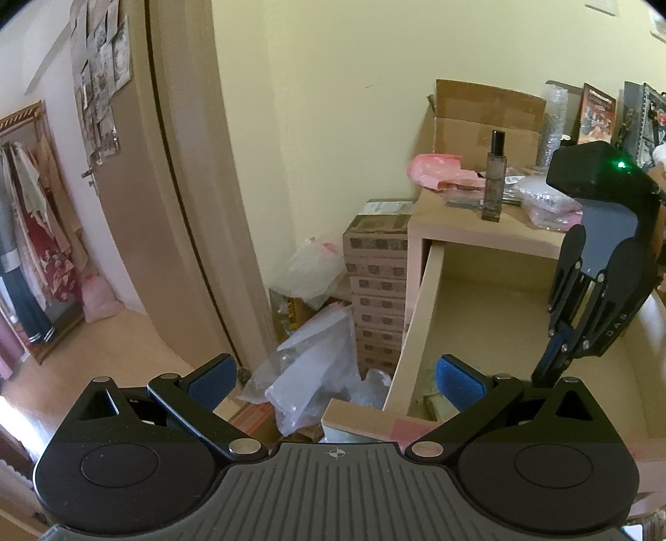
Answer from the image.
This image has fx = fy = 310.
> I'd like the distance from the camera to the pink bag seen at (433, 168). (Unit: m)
0.47 m
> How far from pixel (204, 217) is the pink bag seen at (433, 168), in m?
0.49 m
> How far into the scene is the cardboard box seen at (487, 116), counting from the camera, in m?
0.43 m
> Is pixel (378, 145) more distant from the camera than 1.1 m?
no
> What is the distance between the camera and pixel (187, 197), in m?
0.62 m
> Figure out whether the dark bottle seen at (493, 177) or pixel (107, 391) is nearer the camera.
pixel (107, 391)
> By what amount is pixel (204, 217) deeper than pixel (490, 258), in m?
0.22 m
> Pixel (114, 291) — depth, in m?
1.74 m
